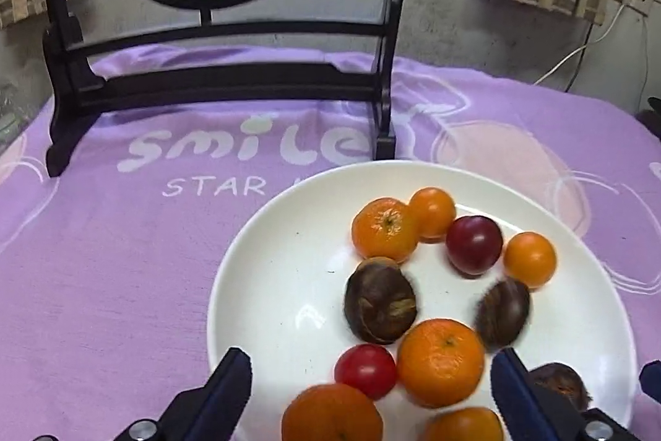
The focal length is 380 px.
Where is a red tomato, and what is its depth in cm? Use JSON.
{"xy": [367, 367], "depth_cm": 17.5}
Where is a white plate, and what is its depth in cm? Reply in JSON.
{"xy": [277, 294], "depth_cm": 22.3}
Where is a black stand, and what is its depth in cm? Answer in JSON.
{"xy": [85, 96], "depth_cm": 30.3}
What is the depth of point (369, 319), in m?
0.18
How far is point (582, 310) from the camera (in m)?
0.24
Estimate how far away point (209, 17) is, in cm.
27.6
